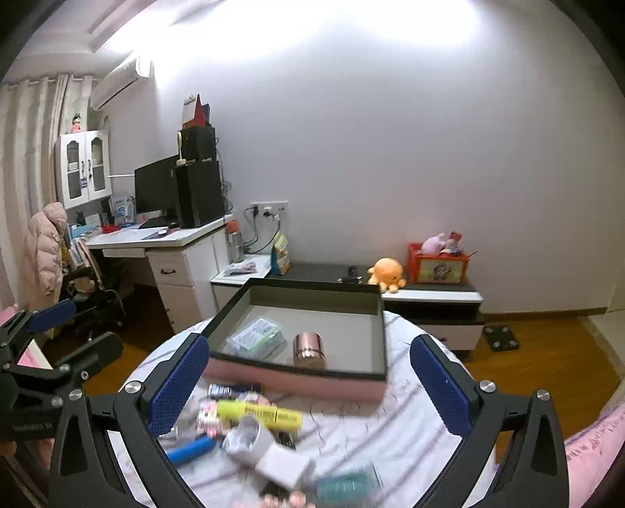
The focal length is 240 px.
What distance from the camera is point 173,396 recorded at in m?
0.070

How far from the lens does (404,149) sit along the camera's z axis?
1140mm

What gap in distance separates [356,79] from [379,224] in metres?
0.876

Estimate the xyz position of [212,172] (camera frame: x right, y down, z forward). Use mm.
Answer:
(-564, -560, 1267)

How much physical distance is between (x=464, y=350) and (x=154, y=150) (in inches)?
99.62

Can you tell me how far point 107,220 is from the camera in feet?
5.799

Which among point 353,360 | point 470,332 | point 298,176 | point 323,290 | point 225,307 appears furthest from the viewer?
point 298,176

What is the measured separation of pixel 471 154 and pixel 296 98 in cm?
106.7

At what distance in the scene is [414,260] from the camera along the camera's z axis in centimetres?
117.1

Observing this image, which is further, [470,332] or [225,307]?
[470,332]

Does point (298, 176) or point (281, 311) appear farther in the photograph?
point (298, 176)

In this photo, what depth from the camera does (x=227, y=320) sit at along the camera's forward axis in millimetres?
415

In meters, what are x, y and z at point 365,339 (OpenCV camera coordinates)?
(0.100, 0.124, 0.398)

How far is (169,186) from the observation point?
1.340 m

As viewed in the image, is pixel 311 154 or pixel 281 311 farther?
pixel 311 154

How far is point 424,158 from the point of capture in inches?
44.50

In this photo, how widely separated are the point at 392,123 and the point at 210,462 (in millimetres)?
1478

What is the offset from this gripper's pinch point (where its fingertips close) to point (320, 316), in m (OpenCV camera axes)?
(0.023, 0.060, 0.343)

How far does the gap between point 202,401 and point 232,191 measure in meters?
1.401

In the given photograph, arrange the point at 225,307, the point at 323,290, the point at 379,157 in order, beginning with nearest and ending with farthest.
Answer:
the point at 225,307
the point at 323,290
the point at 379,157

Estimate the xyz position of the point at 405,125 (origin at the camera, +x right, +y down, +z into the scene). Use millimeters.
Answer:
(540, -784, 1082)

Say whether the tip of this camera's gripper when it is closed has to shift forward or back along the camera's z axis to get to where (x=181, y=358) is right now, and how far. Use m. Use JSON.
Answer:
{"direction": "back", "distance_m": 0.047}

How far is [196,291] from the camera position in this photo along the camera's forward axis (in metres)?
1.162

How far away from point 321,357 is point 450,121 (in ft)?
4.631

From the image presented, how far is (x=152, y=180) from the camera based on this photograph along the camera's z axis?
136.0cm

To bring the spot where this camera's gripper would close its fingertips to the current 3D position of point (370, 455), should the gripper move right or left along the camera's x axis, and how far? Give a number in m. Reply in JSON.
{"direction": "right", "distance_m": 0.069}

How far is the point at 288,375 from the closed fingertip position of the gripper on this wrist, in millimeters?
181
